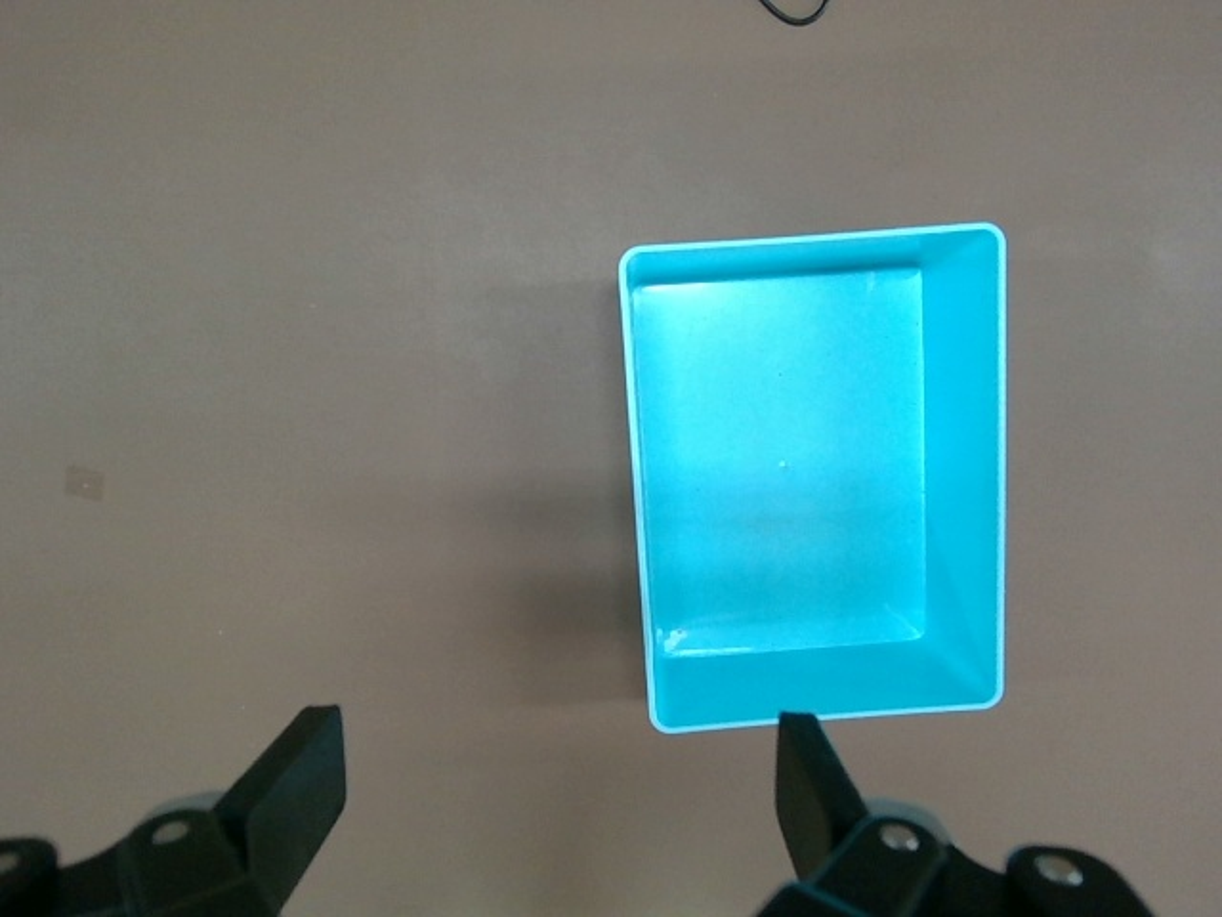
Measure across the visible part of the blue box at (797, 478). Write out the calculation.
Physical size ≈ 25.2 cm
Edge pixels: (635, 490), (1003, 465)
Size in the image = √((1003 − 635)² + (490 − 465)²) = 369 px
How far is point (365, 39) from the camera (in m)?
0.53
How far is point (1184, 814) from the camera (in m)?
0.62
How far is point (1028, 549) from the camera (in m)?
0.59
